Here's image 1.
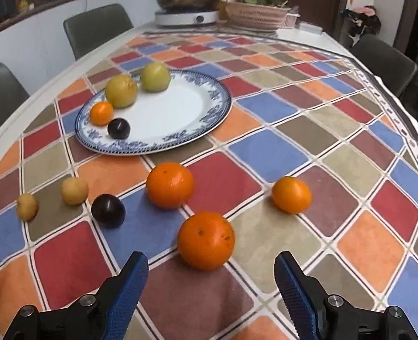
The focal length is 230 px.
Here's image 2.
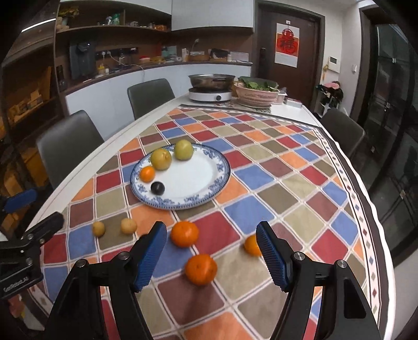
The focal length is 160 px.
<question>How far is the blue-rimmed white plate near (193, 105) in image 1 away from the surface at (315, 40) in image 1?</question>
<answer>732 mm</answer>
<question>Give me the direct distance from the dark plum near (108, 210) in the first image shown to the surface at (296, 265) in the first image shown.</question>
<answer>142 mm</answer>
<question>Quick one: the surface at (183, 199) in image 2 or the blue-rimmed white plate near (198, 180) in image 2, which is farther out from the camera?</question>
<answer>the blue-rimmed white plate near (198, 180) in image 2</answer>
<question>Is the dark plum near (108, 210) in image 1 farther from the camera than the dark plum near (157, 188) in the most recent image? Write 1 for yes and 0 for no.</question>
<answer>0</answer>
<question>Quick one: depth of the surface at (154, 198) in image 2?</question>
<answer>278 mm</answer>
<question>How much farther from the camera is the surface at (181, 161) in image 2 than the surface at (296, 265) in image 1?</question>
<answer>283 mm</answer>
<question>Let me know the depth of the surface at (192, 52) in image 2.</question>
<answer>1659 mm</answer>
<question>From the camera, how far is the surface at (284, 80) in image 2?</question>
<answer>1810 mm</answer>
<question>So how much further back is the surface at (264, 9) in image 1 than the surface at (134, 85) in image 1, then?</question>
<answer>300 mm</answer>
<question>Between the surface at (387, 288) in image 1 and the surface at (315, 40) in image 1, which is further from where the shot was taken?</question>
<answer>the surface at (315, 40) in image 1</answer>
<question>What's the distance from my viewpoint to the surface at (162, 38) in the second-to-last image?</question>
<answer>603 mm</answer>
